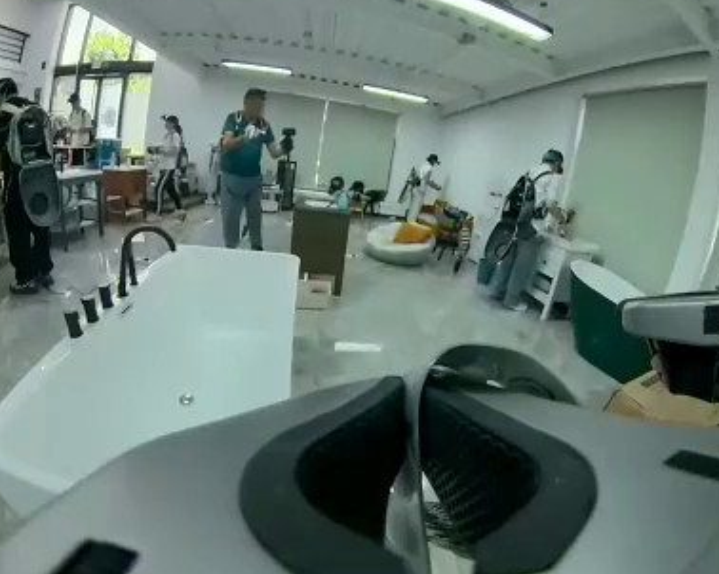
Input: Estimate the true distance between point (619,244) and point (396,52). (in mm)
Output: 3761 millimeters
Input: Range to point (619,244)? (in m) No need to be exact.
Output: 2.14 meters
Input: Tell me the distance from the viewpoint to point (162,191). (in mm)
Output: 3644 millimeters
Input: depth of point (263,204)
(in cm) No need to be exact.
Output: 534 centimeters
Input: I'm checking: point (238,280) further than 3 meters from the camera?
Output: no
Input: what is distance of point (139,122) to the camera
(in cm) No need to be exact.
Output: 424 centimeters
